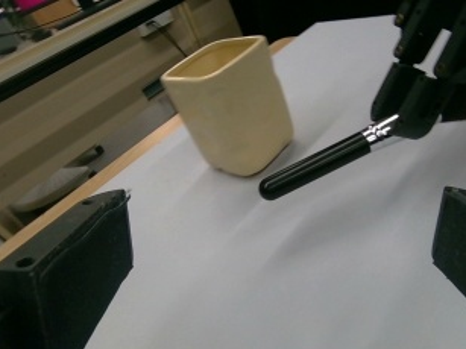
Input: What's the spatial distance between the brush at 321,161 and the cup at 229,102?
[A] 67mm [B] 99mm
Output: [B] 99mm
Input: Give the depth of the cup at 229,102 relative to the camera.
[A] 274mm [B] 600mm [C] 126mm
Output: [A] 274mm
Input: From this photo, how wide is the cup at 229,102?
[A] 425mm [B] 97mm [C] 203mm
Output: [B] 97mm
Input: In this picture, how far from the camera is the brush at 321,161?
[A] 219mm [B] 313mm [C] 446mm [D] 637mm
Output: [A] 219mm
